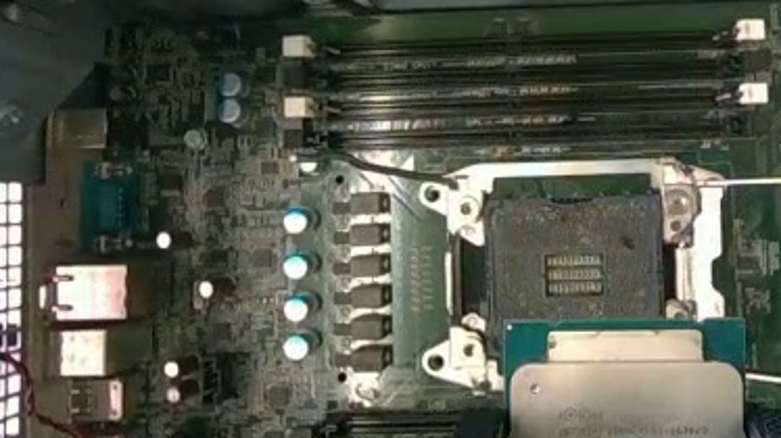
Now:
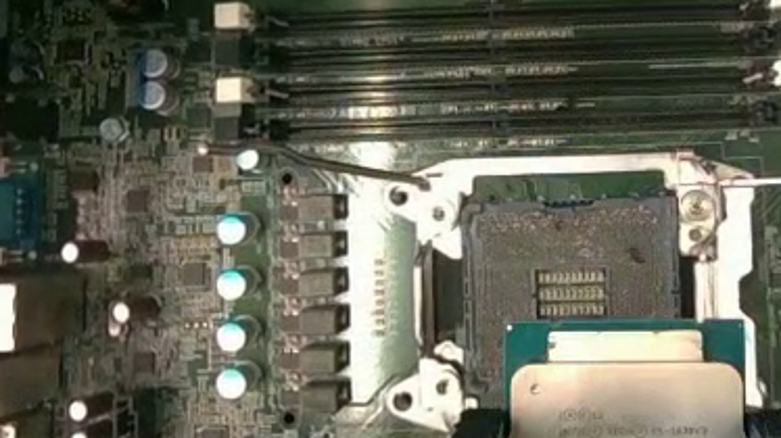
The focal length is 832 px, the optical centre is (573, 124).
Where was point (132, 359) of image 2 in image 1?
[212, 328]
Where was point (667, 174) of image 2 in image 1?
[653, 175]
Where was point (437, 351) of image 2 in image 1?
[464, 321]
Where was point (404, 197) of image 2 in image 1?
[436, 194]
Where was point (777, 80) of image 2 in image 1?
[743, 99]
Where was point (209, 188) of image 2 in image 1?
[275, 187]
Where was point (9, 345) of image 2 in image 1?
[122, 313]
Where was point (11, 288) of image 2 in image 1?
[123, 268]
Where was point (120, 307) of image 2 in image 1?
[205, 285]
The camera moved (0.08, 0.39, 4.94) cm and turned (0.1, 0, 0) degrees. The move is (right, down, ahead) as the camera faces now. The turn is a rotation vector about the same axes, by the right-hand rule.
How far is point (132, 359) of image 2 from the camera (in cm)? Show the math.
Same point in image 1: (212, 328)
Lens distortion: small
With the camera's turn undone = (212, 328) rotated by (-0.1, 0, 0) degrees = (212, 330)
Shift in x = 212 - 132 = 80 px
Pixels from centre = 212 - 573 = -361 px
Depth = (focal length * move right - pixels from centre * move ahead) / shift = (832 * 0.08 - (-361) * 4.94) / 80 = (66.56 - (-1783.34)) / 80 = 1849.9 / 80 = 23.1 cm
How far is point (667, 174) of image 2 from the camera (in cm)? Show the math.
Same point in image 1: (653, 175)
Lens distortion: small
With the camera's turn undone = (653, 175) rotated by (-0.1, 0, 0) degrees = (653, 176)
Shift in x = 653 - 667 = -14 px
Pixels from centre = 653 - 573 = 80 px
Depth = (focal length * move right - pixels from centre * move ahead) / shift = (832 * 0.08 - 80 * 4.94) / (-14) = (66.56 - 395.2) / (-14) = -328.64 / (-14) = 23.5 cm
